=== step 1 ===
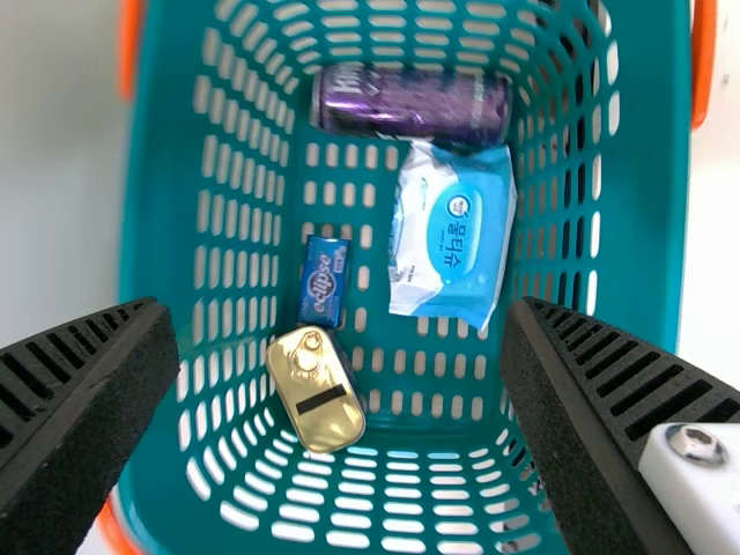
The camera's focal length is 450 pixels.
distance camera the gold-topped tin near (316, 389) roughly 356mm
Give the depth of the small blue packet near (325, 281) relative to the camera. roughly 385mm
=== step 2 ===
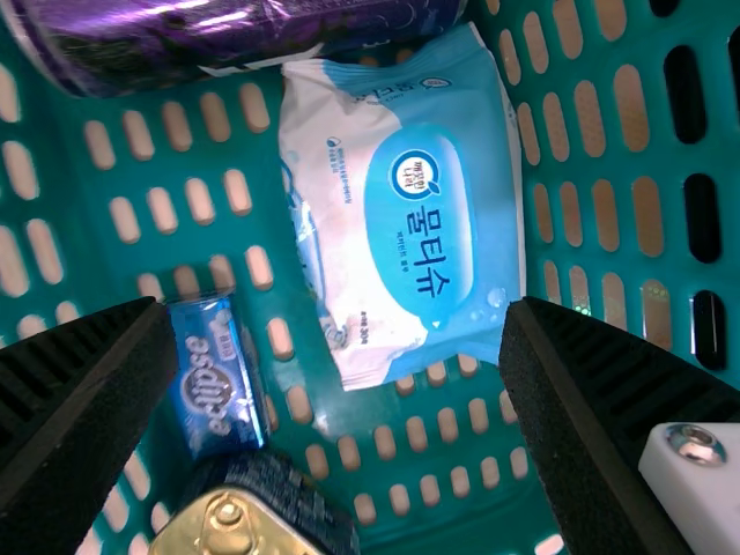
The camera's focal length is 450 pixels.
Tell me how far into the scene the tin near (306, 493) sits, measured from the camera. roughly 225mm
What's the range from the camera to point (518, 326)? roughly 107mm
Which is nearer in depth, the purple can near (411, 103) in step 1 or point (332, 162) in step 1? the purple can near (411, 103) in step 1
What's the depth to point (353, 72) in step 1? roughly 363mm
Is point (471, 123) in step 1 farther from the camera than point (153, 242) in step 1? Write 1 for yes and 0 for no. 1
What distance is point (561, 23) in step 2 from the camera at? roughly 152mm
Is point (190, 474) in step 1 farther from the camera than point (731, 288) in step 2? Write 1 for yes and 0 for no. 1
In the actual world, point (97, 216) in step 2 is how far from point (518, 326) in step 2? roughly 191mm
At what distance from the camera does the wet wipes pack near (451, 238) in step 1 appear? roughly 367mm
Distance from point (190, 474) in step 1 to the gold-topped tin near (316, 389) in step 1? roughly 114mm
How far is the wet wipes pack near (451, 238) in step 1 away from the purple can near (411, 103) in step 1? roughly 112mm
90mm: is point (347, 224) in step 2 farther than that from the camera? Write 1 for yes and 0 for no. 1
